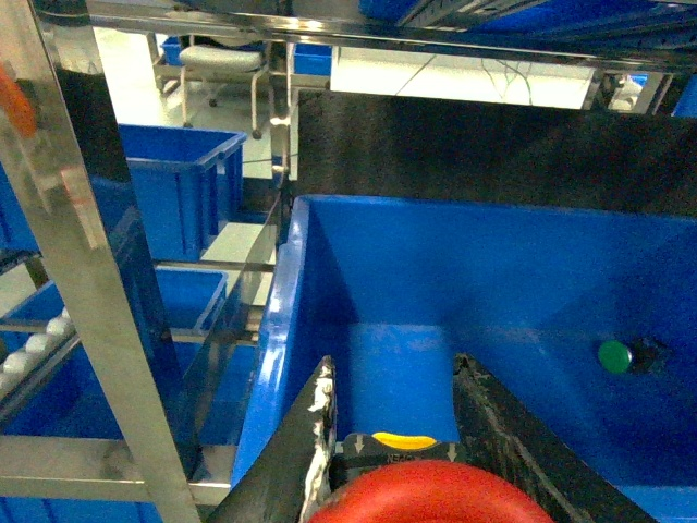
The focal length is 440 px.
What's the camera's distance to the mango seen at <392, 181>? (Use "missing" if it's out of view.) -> missing
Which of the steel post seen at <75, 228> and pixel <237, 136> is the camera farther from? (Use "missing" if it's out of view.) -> pixel <237, 136>
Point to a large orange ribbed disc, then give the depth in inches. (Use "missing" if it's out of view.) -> missing
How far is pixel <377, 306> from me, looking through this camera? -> approximately 21.2 in
